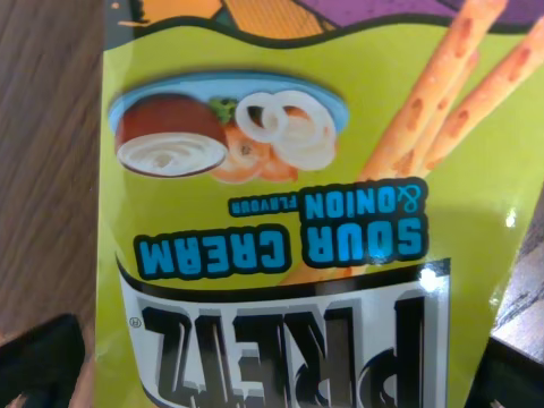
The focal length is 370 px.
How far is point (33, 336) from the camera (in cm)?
7.8
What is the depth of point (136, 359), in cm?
7.6
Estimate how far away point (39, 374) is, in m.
0.077
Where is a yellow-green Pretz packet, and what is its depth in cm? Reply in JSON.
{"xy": [332, 130], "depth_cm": 6.1}
